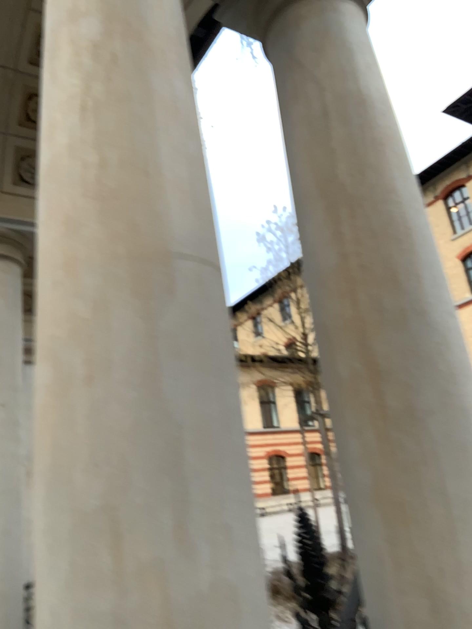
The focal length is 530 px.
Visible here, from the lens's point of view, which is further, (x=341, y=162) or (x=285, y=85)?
(x=285, y=85)

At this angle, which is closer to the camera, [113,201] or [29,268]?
[113,201]

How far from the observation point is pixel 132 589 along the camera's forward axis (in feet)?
2.46

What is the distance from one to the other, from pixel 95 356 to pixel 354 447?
28.4 inches

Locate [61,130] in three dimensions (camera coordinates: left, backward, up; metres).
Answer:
(0.35, -1.08, 0.36)

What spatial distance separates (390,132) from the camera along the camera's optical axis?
153cm

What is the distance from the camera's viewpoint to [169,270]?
3.10ft

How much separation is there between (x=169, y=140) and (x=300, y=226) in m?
0.59

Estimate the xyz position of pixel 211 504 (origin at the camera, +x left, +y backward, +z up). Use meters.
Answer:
(0.04, -0.83, -0.31)

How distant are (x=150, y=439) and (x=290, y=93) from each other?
127cm

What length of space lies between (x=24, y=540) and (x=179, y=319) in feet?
7.51

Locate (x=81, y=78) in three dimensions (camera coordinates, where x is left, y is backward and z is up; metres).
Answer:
(0.32, -1.10, 0.48)

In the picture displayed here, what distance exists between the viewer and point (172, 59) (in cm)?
118

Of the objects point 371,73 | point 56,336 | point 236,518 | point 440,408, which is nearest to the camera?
point 236,518

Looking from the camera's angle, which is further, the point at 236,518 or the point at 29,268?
the point at 29,268

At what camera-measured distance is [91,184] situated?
1.00 m

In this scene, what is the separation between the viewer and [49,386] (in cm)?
92

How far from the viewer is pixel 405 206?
56.3 inches

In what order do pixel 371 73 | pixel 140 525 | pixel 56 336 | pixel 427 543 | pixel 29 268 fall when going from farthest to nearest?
pixel 29 268 > pixel 371 73 > pixel 427 543 > pixel 56 336 > pixel 140 525

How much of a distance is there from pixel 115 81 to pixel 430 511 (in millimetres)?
1134

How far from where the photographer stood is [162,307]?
913mm

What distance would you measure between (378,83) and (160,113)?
2.77 feet

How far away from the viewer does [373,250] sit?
4.52 ft
